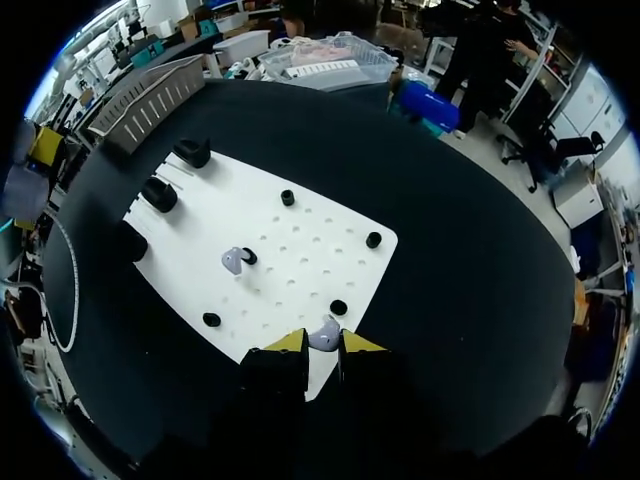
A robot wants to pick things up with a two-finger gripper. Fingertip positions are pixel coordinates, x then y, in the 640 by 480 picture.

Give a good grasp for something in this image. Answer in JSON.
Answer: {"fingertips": [[216, 263], [274, 271]]}

